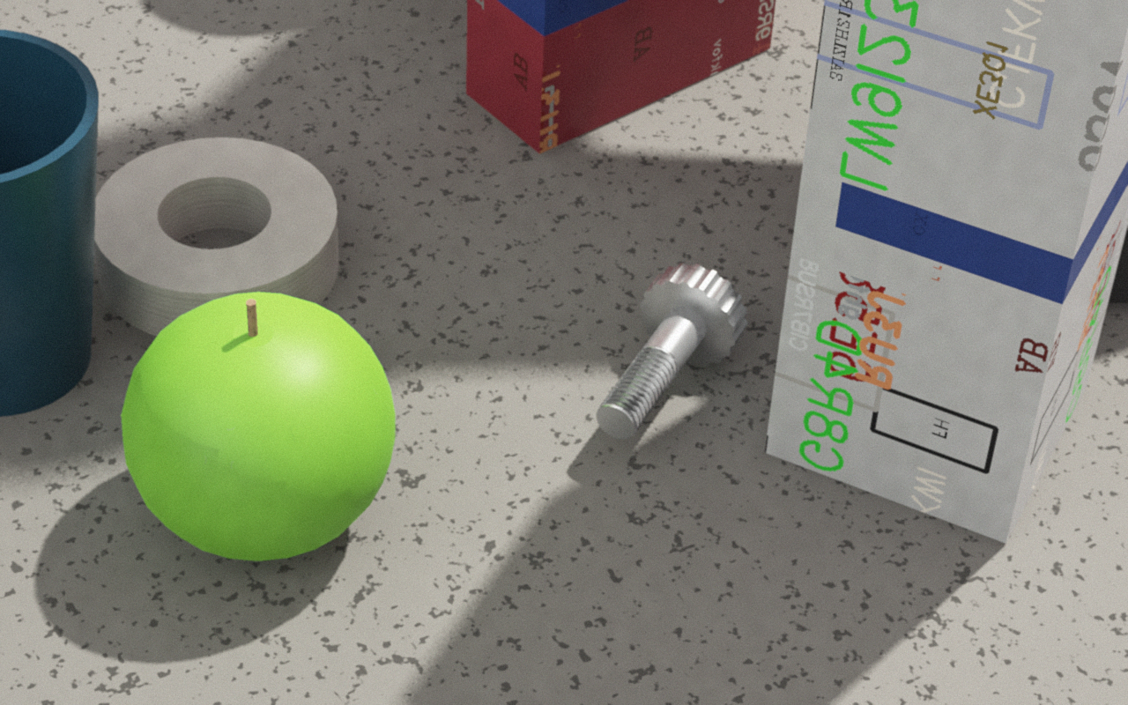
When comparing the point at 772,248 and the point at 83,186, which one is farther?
the point at 772,248

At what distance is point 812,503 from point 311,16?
0.259 meters

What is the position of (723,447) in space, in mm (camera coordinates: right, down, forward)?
(43, 25, 650)

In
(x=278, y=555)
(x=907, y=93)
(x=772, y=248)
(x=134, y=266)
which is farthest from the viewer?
(x=772, y=248)

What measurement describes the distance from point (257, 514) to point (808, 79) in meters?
0.277

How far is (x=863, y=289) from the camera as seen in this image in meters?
0.597

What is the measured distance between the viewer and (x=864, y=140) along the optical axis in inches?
22.39

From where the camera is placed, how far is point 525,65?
0.724 m

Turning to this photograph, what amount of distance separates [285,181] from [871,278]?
0.617ft

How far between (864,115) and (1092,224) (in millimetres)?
60

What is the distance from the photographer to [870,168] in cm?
57.3

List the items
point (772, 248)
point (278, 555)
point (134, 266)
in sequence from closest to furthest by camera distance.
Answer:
point (278, 555)
point (134, 266)
point (772, 248)

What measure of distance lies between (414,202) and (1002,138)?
22.3 cm

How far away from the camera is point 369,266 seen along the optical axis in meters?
0.699

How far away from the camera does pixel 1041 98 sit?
53.8 cm

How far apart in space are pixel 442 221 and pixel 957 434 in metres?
0.180

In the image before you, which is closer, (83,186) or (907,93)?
(907,93)

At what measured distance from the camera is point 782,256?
70.9cm

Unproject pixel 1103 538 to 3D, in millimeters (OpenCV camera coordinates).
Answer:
(140, 48, 631)

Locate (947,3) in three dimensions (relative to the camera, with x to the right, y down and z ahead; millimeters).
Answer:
(85, -77, 535)

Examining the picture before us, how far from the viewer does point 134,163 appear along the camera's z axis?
699mm

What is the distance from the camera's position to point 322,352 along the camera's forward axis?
0.585 m

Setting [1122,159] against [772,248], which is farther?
[772,248]
